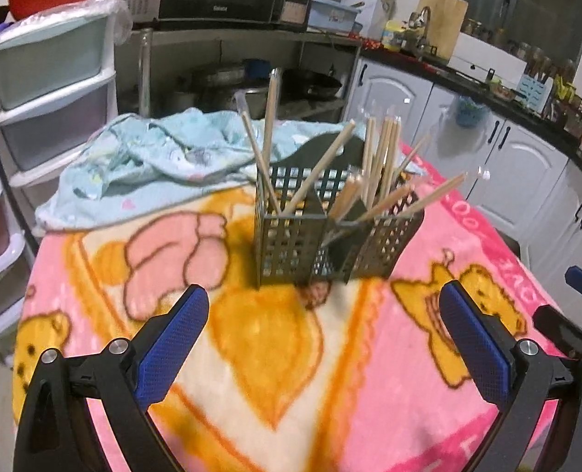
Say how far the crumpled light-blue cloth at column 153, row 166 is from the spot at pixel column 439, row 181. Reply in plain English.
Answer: The distance of the crumpled light-blue cloth at column 153, row 166 from the spot at pixel column 439, row 181 is about 594 mm.
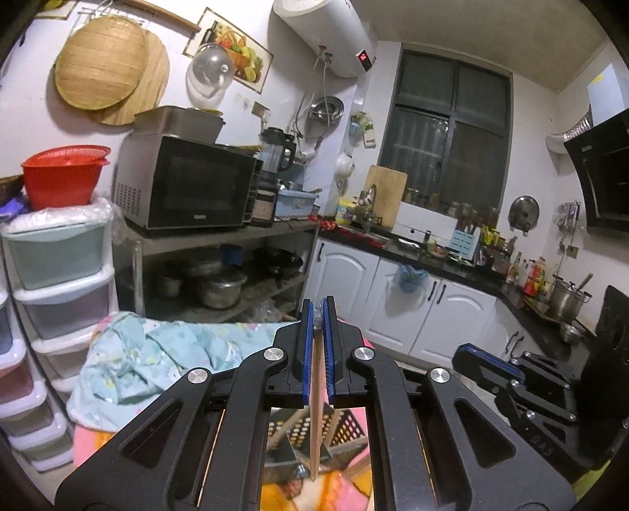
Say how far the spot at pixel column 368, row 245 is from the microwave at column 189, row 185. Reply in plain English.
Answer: The distance of the spot at pixel column 368, row 245 from the microwave at column 189, row 185 is about 1105 mm.
